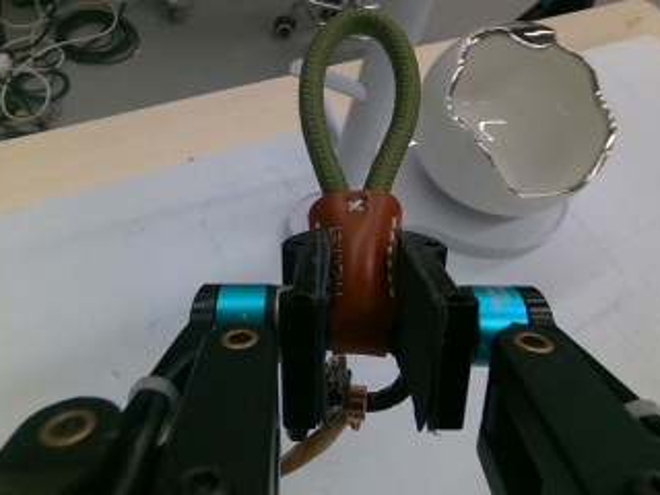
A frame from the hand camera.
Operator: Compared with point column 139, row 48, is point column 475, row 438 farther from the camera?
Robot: Nope.
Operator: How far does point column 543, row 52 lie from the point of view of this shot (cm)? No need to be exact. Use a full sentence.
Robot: The distance between the camera and point column 543, row 52 comes out to 32 cm.
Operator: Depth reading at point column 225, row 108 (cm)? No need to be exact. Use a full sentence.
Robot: The z-distance from the camera to point column 225, row 108 is 39 cm.
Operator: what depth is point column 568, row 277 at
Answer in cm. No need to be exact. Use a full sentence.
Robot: From the viewpoint of this photo, point column 568, row 277 is 35 cm away.
